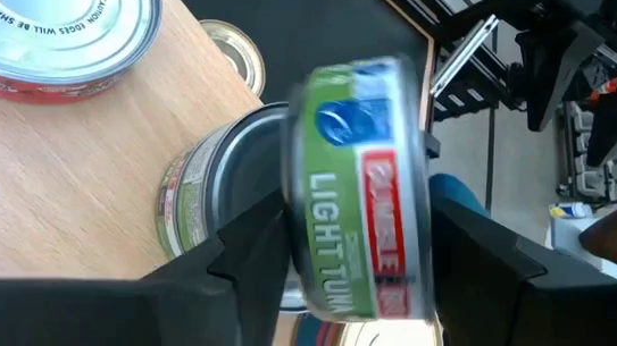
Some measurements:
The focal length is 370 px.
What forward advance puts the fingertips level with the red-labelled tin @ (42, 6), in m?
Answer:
~0.052 m
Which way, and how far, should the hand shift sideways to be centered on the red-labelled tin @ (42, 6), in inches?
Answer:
left: 4.6 in
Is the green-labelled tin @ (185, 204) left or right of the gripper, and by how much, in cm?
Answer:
left: 6.4 cm
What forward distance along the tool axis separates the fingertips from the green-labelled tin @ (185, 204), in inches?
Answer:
~1.4 in
